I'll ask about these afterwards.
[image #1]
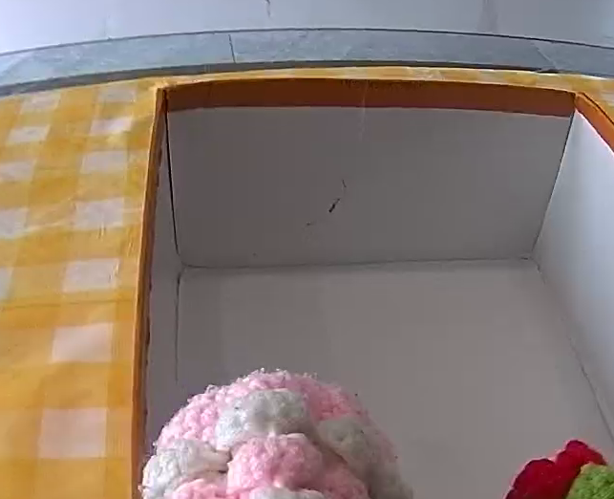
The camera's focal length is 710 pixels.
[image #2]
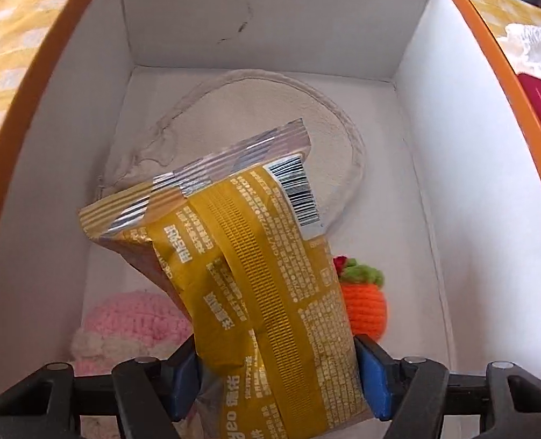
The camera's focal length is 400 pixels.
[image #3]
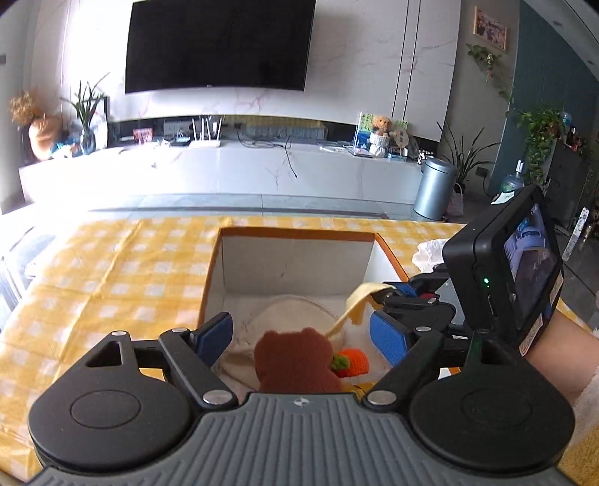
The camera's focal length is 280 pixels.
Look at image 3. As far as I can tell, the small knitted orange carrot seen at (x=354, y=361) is 27.7 cm from the camera.
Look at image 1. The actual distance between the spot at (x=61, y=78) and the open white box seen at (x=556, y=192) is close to 135.9 cm.
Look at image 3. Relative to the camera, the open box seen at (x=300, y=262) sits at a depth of 37.6 cm.
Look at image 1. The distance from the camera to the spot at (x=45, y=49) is 163.1 cm.
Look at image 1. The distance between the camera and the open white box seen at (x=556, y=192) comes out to 36.9 cm.
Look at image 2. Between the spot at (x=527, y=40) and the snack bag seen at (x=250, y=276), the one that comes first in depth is the snack bag seen at (x=250, y=276).
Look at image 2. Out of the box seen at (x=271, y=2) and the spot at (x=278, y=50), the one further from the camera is the spot at (x=278, y=50).
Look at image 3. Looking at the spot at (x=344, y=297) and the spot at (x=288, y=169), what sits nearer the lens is the spot at (x=344, y=297).
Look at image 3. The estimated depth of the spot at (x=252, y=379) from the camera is 27.9 cm.
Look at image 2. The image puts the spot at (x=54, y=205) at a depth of 16.5 cm.
